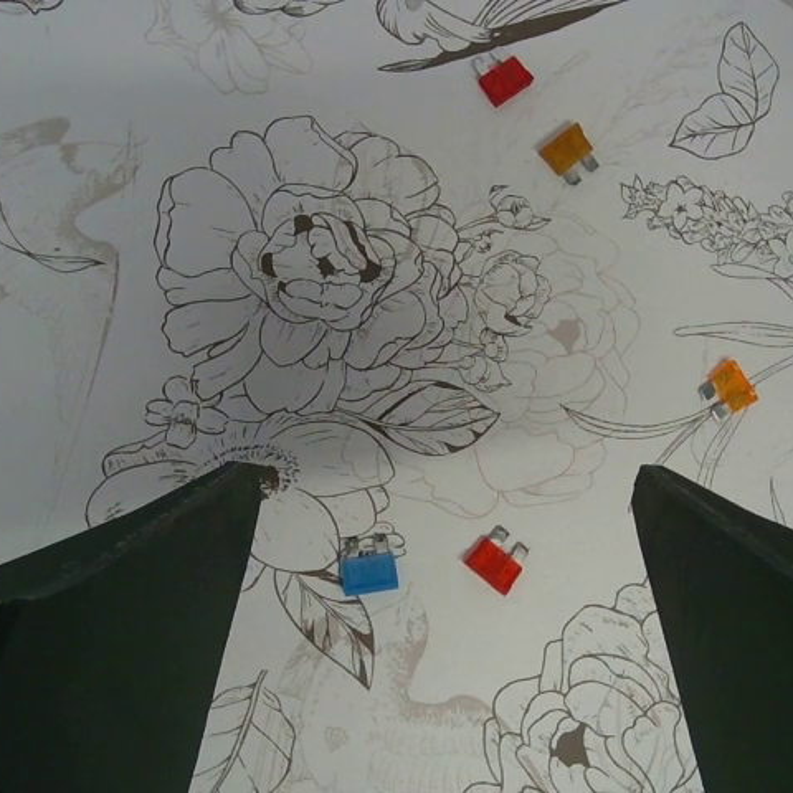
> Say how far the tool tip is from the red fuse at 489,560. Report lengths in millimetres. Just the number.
97
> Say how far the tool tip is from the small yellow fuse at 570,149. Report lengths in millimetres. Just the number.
160
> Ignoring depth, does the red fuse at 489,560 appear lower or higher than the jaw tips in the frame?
lower
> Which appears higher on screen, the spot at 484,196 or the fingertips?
the spot at 484,196
